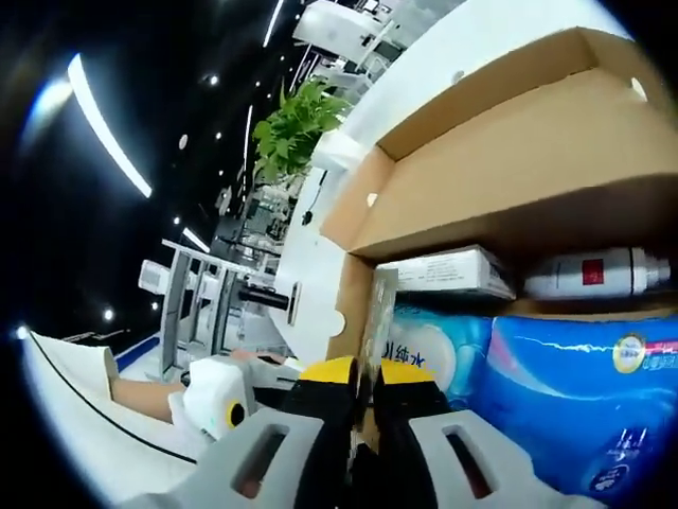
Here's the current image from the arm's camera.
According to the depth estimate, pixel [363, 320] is 230 millimeters from the camera.
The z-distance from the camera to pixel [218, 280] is 1990 millimeters.
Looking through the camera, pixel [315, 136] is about 583 millimeters away.
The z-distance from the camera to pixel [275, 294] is 885 millimeters.
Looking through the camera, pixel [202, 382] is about 143 millimeters away.
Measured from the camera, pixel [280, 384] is 186 millimeters away.
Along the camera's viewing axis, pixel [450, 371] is 120 millimeters out.
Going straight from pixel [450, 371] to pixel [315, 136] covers 663 millimeters.
